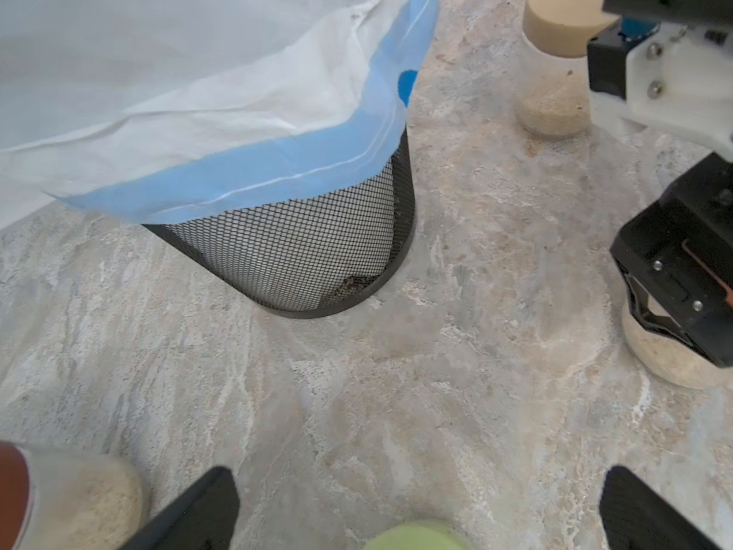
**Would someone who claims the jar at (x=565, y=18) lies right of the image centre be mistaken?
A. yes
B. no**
B.

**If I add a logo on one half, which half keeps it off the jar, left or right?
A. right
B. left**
B.

